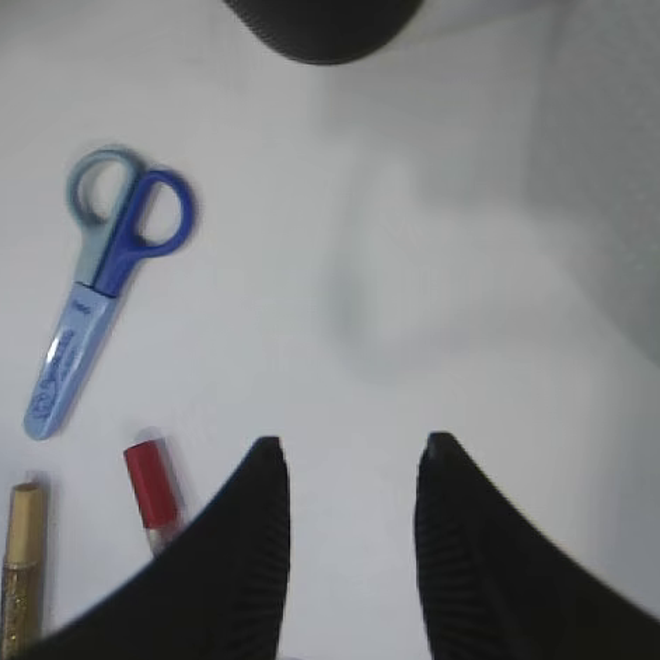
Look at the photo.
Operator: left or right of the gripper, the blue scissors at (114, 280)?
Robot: left
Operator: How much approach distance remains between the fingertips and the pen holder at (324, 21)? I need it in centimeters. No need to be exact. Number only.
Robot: 15
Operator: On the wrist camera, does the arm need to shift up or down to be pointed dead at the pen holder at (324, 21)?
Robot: up
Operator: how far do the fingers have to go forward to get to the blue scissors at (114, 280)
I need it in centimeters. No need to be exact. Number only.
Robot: 16
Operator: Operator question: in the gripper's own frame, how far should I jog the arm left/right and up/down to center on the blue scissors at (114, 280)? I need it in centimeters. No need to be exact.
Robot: left by 9 / down by 3
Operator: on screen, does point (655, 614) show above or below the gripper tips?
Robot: below
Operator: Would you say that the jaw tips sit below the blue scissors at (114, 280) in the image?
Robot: yes
